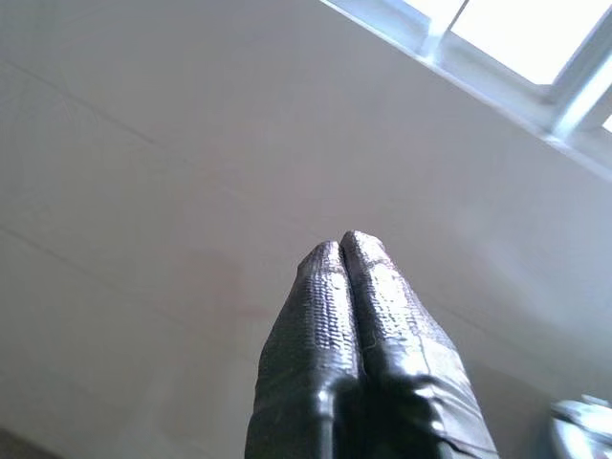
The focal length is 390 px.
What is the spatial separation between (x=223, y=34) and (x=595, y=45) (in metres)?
0.446

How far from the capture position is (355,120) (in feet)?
1.430

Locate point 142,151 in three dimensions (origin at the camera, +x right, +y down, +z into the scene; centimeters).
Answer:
(-20.3, -9.1, 48.0)

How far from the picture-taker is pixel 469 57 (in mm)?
480

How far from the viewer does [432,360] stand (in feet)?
0.198

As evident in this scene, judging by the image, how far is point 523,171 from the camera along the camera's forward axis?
17.31 inches

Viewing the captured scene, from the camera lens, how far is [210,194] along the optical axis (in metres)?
0.489

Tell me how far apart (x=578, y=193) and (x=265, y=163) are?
36.6 cm

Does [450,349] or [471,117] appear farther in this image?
[471,117]

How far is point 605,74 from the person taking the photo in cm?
47.6

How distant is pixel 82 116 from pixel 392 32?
1.296 ft

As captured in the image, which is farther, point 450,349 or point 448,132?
point 448,132

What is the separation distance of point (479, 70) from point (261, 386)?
527mm

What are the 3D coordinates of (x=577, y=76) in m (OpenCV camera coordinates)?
(0.342, -0.186, 0.484)

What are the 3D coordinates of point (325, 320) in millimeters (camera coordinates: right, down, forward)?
(3, 16, 64)

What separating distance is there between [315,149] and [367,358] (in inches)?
15.96

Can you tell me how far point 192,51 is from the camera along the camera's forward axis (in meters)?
0.429

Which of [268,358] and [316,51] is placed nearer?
[268,358]

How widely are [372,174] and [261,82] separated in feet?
0.539

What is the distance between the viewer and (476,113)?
42.3 centimetres

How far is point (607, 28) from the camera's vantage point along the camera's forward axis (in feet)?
1.509
